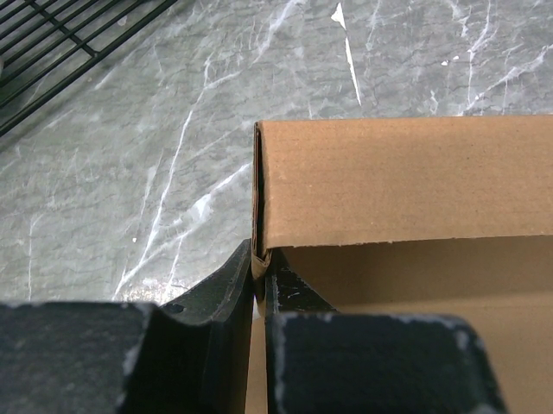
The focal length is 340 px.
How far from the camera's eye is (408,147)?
0.349ft

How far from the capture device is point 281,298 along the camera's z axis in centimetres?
8.4

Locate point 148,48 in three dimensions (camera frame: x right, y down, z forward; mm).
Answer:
(-100, -127, 264)

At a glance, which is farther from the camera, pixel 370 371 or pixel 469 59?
pixel 469 59

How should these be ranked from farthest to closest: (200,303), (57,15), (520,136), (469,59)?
(57,15) → (469,59) → (520,136) → (200,303)

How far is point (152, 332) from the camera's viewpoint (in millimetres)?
33

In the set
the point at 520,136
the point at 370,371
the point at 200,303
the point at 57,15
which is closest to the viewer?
the point at 370,371

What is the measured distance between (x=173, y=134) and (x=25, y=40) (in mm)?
152

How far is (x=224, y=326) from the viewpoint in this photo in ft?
0.189

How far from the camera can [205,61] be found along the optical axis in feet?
0.847

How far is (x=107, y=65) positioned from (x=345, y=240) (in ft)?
0.834

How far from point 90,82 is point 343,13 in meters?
0.206

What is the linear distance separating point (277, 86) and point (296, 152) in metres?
0.160

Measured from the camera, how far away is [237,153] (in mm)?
230

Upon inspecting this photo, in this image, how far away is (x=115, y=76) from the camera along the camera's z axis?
10.09 inches

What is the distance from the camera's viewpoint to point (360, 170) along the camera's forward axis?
103 millimetres

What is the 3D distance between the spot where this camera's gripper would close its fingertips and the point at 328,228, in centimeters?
5.9

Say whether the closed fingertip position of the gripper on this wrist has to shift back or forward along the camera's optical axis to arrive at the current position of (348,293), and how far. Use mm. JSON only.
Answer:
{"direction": "forward", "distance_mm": 37}

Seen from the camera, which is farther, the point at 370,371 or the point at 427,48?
the point at 427,48

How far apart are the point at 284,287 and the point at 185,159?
0.532ft

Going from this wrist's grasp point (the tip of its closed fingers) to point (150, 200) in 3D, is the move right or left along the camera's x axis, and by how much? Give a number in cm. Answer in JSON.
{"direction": "left", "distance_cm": 7.6}

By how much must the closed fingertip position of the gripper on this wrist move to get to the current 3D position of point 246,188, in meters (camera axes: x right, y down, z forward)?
(-0.013, -0.031, 0.072)

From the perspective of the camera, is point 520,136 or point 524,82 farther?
point 524,82

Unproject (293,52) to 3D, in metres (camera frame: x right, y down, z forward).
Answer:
(0.014, -0.121, 0.258)

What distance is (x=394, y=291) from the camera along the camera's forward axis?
0.189 m

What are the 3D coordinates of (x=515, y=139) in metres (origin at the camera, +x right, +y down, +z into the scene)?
(0.078, -0.023, 0.108)

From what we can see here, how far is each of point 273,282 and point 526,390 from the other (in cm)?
16.8
